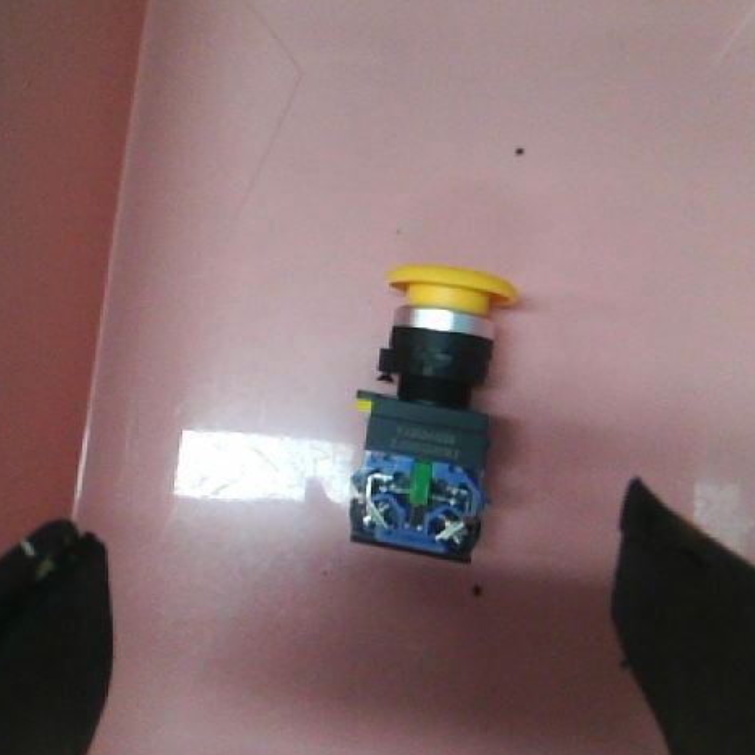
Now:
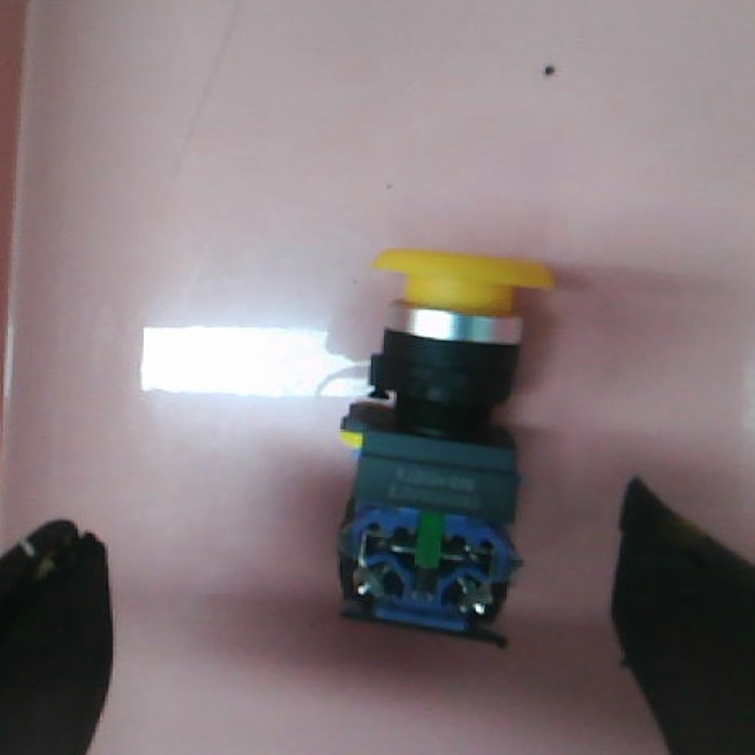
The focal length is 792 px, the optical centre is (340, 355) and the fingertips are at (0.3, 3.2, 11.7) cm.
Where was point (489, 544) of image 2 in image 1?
[465, 487]
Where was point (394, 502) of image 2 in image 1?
[394, 451]
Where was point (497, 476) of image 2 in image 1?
[472, 434]
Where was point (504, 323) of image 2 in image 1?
[481, 322]
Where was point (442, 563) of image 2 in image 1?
[430, 502]
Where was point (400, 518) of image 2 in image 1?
[399, 465]
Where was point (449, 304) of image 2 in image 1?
[440, 303]
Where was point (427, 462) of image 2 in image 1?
[420, 422]
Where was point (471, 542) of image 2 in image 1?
[452, 485]
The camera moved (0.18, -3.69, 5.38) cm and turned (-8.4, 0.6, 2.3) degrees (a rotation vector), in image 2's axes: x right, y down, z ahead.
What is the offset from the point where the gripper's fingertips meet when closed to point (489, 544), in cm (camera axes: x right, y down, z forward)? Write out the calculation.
Match in image 1: (465, 487)
Lens distortion: small
With the camera's turn undone = (465, 487) rotated by (8.4, -0.6, -2.3) degrees = (458, 365)
Disparity in y = 365 - 544 = -179 px
Pixels from centre = 365 - 355 = 10 px
Depth = (focal length * move down - pixels from centre * move ahead) / disparity = (792 * (-3.69) - 10 * 5.38) / (-179) = (-2922.48 - 53.8) / (-179) = -2976.28 / (-179) = 16.6 cm
Right of the camera = (x - centre x) * depth / focal length = (489 - 340) * 16.6 / 792 = 3.1 cm
Down from the camera = (y - centre y) * depth / focal length = (544 - 355) * 16.6 / 792 = 4.0 cm
From the fingertips = (right, down, depth) - fingertips = (3.1, 4.0, 16.6) - (0.3, 3.2, 11.7) = (2.8, 0.8, 4.9) cm
Would the fingertips close on that exact spot? no
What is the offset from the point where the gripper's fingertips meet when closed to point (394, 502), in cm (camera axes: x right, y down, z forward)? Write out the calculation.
Match in image 1: (394, 451)
Lens distortion: small
With the camera's turn undone = (394, 451) rotated by (8.4, -0.6, -2.3) degrees = (387, 332)
Disparity in y = 332 - 502 = -170 px
Pixels from centre = 332 - 355 = -23 px
Depth = (focal length * move down - pixels from centre * move ahead) / disparity = (792 * (-3.69) - (-23) * 5.38) / (-170) = (-2922.48 - (-123.74)) / (-170) = -2798.74 / (-170) = 16.5 cm
Right of the camera = (x - centre x) * depth / focal length = (394 - 340) * 16.5 / 792 = 1.1 cm
Down from the camera = (y - centre y) * depth / focal length = (502 - 355) * 16.5 / 792 = 3.1 cm
From the fingertips = (right, down, depth) - fingertips = (1.1, 3.1, 16.5) - (0.3, 3.2, 11.7) = (0.8, -0.1, 4.8) cm
Would the fingertips close on that exact spot? no
